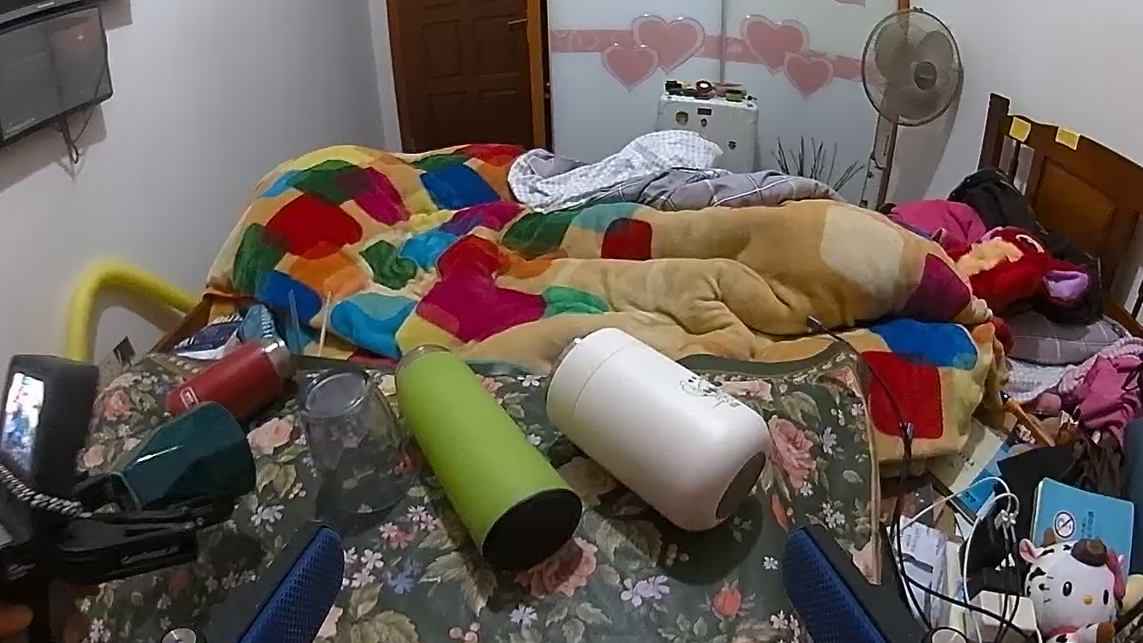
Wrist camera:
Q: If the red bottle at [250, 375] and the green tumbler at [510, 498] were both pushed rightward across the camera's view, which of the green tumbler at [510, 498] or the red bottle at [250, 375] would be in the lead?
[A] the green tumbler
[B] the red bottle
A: [A] the green tumbler
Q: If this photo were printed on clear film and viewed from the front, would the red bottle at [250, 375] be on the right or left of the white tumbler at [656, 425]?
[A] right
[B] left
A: [B] left
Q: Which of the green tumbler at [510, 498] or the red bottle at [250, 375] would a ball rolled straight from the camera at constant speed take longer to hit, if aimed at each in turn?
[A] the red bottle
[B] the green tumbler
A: [A] the red bottle
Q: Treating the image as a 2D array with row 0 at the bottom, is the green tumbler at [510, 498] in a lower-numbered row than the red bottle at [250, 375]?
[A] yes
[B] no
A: [A] yes
